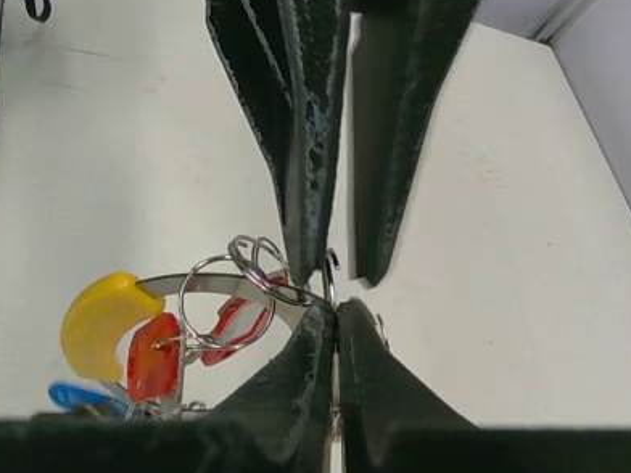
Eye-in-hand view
Does the right half of the photo contain less or more of the red tag at pixel <153, 367> than the left half? Return JSON.
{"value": "less"}
For someone behind the camera facing the same way, is the yellow tag at pixel <110, 306> on their left-hand side? Return JSON.
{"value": "yes"}
